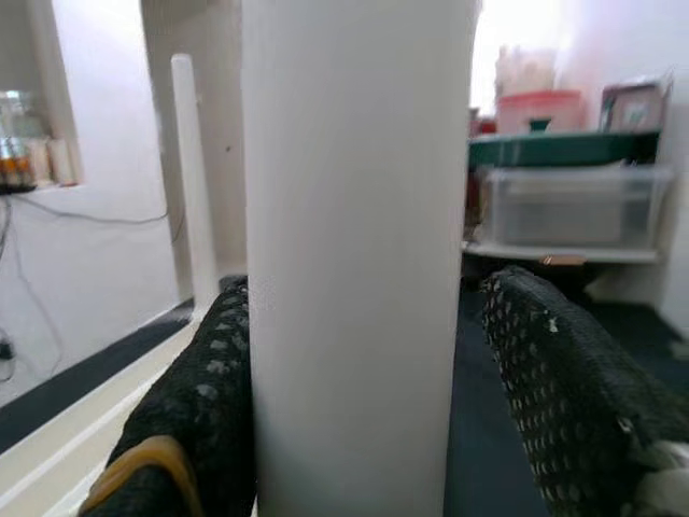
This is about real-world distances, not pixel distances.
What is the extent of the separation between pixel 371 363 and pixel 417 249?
0.018 m

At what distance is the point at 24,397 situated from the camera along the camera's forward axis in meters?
0.486

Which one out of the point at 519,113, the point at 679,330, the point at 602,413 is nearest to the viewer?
the point at 602,413

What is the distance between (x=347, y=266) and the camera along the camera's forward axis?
0.202ft

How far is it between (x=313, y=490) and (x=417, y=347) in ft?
0.089

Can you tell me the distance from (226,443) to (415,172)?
0.153ft

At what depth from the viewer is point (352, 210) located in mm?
61

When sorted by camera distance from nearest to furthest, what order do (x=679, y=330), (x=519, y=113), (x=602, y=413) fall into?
1. (x=602, y=413)
2. (x=679, y=330)
3. (x=519, y=113)

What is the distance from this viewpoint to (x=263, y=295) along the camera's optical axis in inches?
2.59

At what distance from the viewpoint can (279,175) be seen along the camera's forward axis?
0.206ft

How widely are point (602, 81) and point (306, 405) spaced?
1.027 meters

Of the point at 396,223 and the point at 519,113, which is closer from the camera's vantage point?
the point at 396,223

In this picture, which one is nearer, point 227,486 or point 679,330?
point 227,486

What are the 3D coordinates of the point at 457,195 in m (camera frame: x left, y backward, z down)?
(-0.017, -0.067, -0.009)

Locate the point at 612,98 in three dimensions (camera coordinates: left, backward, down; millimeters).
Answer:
(-499, -812, -285)

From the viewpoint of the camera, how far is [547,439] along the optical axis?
68mm

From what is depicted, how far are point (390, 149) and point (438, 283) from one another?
0.072 ft

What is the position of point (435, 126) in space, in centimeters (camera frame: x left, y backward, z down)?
(-1.3, -6.2, -1.8)

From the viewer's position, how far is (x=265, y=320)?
6.6 cm

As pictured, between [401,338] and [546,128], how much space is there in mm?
824

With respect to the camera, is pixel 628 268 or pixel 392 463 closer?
pixel 392 463

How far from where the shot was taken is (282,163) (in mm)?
63

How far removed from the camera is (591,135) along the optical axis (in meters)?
0.683
